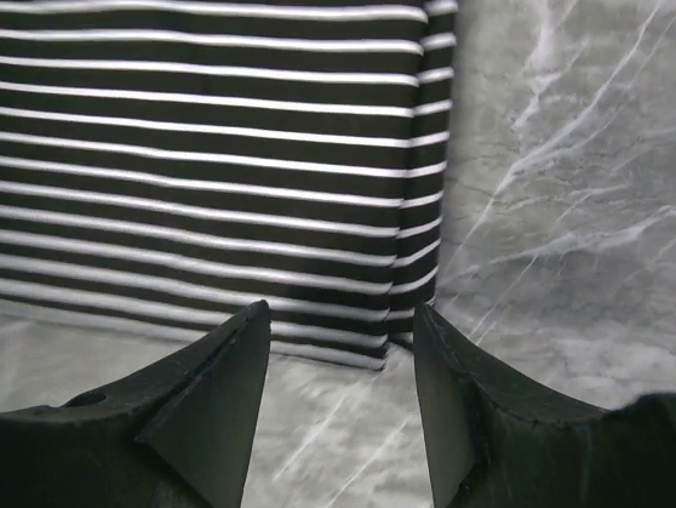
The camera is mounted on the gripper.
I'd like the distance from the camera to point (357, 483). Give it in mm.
Around 229 millimeters.
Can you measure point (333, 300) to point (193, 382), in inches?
The distance is about 4.2 inches.
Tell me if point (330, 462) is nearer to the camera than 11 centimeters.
No.
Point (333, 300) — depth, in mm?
Somewhere near 189 millimeters.
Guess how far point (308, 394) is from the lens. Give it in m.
Roughly 0.220 meters from the viewpoint.
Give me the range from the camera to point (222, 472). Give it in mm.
99 millimeters.
